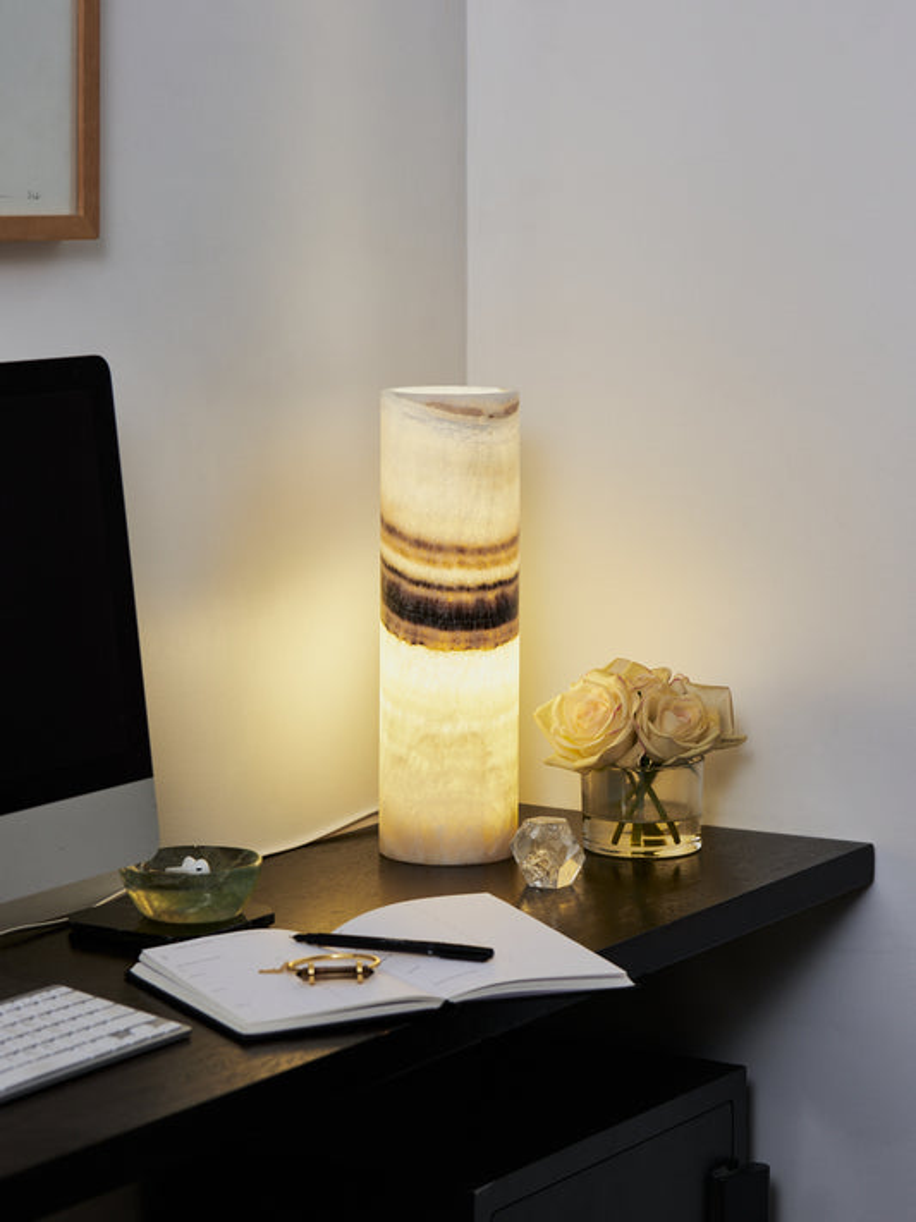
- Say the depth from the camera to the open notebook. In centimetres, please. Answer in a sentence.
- Along the camera's viewing axis, the open notebook is 150 cm out.
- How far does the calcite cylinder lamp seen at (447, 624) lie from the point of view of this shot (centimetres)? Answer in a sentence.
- The camera sees the calcite cylinder lamp seen at (447, 624) at a depth of 187 cm.
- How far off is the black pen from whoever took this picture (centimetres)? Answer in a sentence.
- From the lens, the black pen is about 156 cm away.
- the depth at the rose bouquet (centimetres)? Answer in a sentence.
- The rose bouquet appears at a camera distance of 187 cm.
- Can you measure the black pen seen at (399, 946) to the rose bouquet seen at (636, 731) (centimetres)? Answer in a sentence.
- The black pen seen at (399, 946) and the rose bouquet seen at (636, 731) sit about 37 cm from each other.
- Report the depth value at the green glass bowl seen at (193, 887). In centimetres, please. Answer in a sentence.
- The green glass bowl seen at (193, 887) is at a depth of 163 cm.
